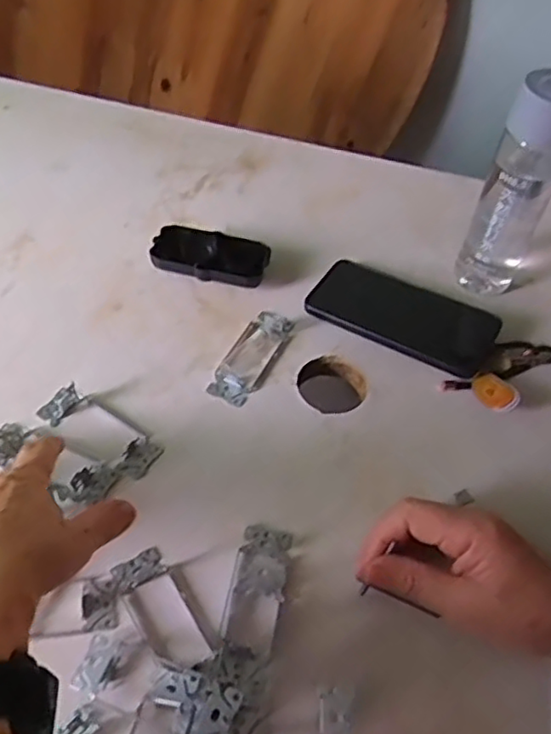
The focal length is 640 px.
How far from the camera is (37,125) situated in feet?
2.456

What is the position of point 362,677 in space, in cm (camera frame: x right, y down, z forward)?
(5.5, 19.6, 41.2)

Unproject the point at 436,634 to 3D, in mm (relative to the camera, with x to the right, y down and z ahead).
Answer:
(104, 174, 424)

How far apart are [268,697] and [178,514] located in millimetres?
138

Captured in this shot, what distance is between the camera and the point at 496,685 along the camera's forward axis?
40.8 centimetres

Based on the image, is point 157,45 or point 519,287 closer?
point 519,287

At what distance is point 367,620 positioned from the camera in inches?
17.06

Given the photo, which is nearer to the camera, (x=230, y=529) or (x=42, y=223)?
(x=230, y=529)

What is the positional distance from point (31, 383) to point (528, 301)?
448mm

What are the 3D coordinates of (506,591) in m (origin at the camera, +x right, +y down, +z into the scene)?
(0.137, 0.134, 0.392)

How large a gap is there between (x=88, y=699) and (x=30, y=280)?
37.7 centimetres

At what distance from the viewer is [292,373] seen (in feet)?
1.811

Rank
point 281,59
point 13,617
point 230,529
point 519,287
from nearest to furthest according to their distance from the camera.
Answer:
point 13,617 < point 230,529 < point 519,287 < point 281,59

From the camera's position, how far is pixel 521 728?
395mm

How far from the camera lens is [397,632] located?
0.428m

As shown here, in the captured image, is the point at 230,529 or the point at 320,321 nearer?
the point at 230,529

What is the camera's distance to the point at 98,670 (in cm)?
40.0

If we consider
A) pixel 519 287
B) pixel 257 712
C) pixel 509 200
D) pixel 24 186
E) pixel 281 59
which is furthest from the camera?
pixel 281 59

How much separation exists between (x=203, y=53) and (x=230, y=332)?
958 millimetres

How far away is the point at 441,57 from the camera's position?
4.164 ft

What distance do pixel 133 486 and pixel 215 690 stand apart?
0.161 meters

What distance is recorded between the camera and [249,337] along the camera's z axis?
56.5cm

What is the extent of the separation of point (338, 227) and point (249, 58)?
82.5 centimetres
